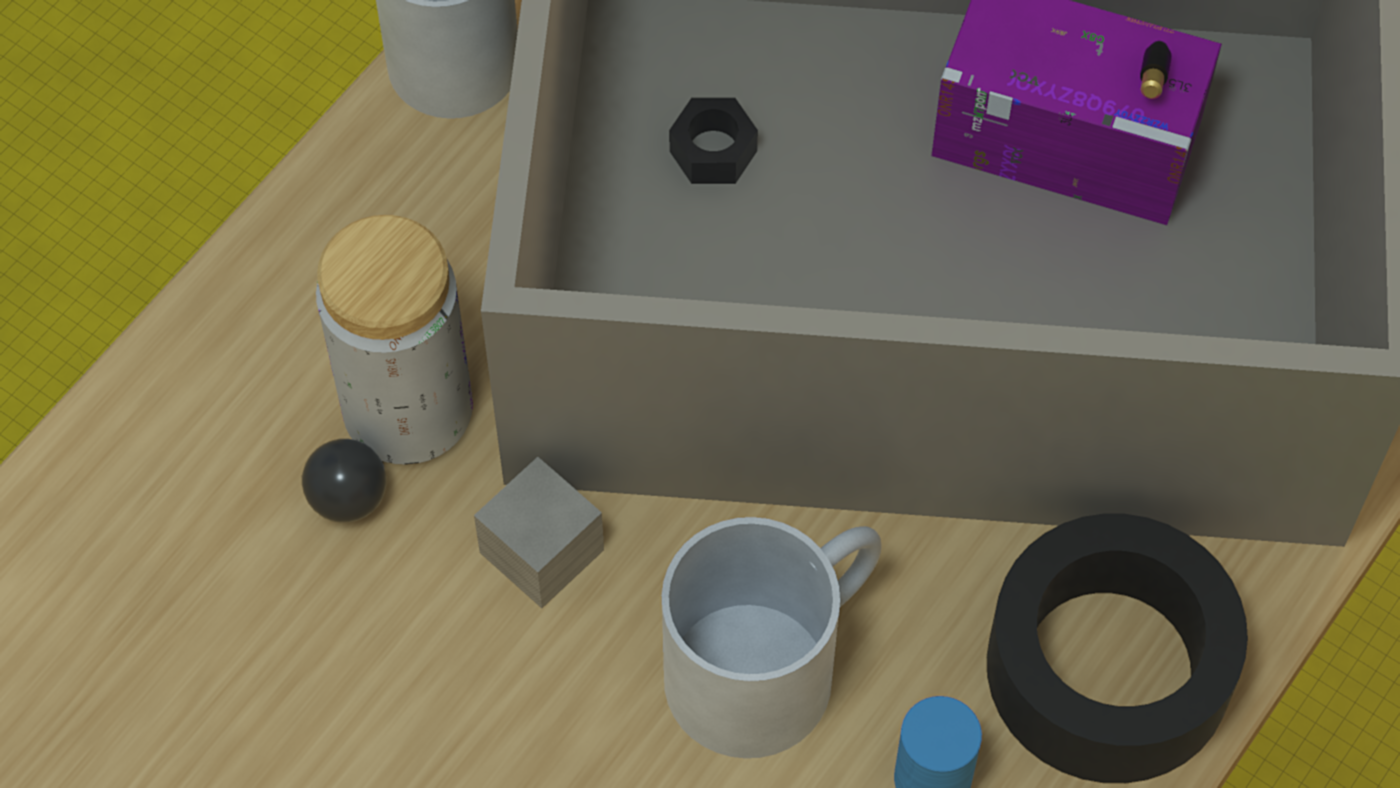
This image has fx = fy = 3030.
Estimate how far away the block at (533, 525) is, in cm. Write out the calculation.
Real span ~ 5.5 cm
Endpoints: (500, 492), (580, 572)
Span in the image = sqrt((580 - 500)**2 + (572 - 492)**2) = 113 px
Depth = focal length * real span / span in the image = 3030 * 5.5 / 113 = 147.5 cm
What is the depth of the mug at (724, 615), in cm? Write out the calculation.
Real span ~ 8.1 cm
Endpoints: (662, 594), (833, 654)
Span in the image = sqrt((833 - 662)**2 + (654 - 594)**2) = 181 px
Depth = focal length * real span / span in the image = 3030 * 8.1 / 181 = 135.6 cm
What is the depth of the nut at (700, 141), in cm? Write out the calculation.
Real span ~ 4.4 cm
Endpoints: (669, 141), (757, 141)
Span in the image = 757 - 669 = 88 px
Depth = focal length * real span / span in the image = 3030 * 4.4 / 88 = 151.5 cm
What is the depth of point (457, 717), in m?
1.395
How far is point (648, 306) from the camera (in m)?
1.301
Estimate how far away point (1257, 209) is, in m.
1.518
